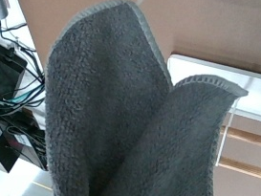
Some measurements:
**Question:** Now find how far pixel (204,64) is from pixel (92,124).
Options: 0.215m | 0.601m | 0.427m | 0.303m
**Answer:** 0.427m

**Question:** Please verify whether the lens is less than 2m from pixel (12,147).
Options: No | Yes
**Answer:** Yes

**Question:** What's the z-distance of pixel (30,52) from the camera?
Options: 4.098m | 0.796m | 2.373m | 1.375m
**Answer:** 0.796m

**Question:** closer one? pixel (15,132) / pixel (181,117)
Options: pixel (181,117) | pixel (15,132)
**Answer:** pixel (181,117)

